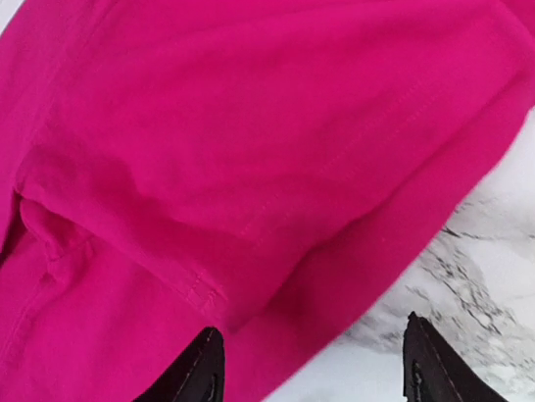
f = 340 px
Which way, up or down in the wrist camera picture, should the jaws move so they point straight at the red cloth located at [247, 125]? Use a full sentence. -> From the wrist cam's viewpoint, getting the tool on the red cloth means going up.
Exercise: find the lateral displacement from the fingertips to the red cloth. Use a full sentence. -> Measured left/right from the fingertips, the red cloth sits 2.2 cm to the left.
Tell me the along-axis distance from the gripper's tips to the red cloth. Use a full sentence. -> Only counting the approach direction, the red cloth is forward of the fingertip plane by 5.4 cm.
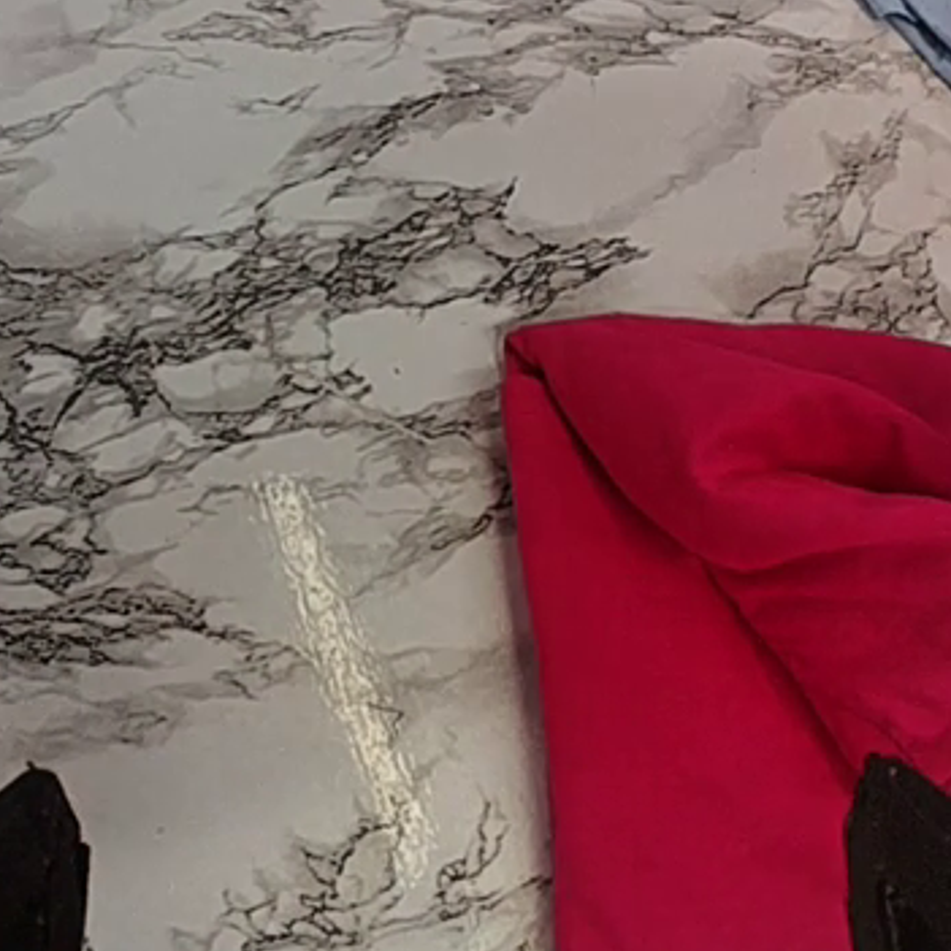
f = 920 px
Exercise: find the lateral displacement from the fingertips to the red cloth located at [776, 594]. Use a full sentence. -> Measured left/right from the fingertips, the red cloth located at [776, 594] sits 8.7 cm to the right.
Tell me the along-axis distance from the gripper's tips to the red cloth located at [776, 594]. Use a full sentence. -> Only counting the approach direction, the red cloth located at [776, 594] is forward of the fingertip plane by 12.3 cm.
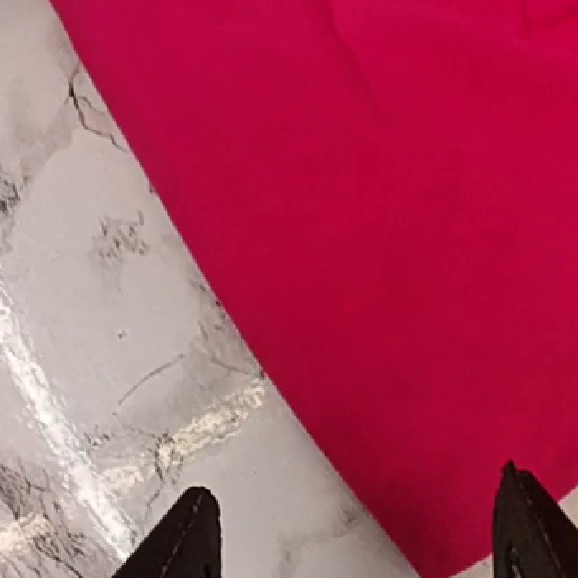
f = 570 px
Exercise: find the lateral displacement from the fingertips to the red cloth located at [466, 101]. Use a full sentence. -> Measured left/right from the fingertips, the red cloth sits 3.4 cm to the right.
Tell me the along-axis distance from the gripper's tips to the red cloth. Use a full sentence. -> Only counting the approach direction, the red cloth is forward of the fingertip plane by 9.3 cm.
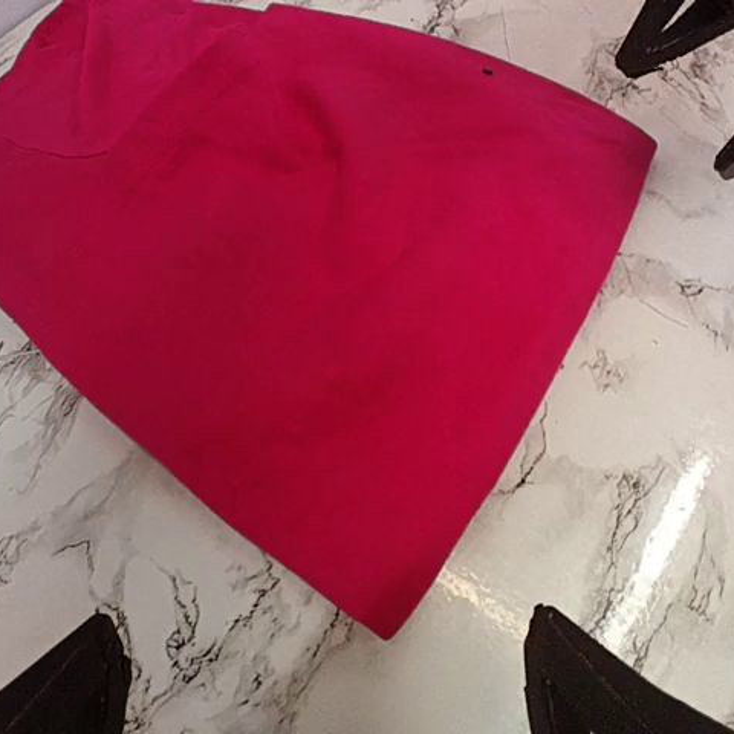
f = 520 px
Exercise: find the lateral displacement from the fingertips to the red cloth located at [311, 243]. Use a full sentence. -> Measured left/right from the fingertips, the red cloth sits 0.4 cm to the left.
Tell me the along-axis distance from the gripper's tips to the red cloth. Use a full sentence. -> Only counting the approach direction, the red cloth is forward of the fingertip plane by 12.9 cm.
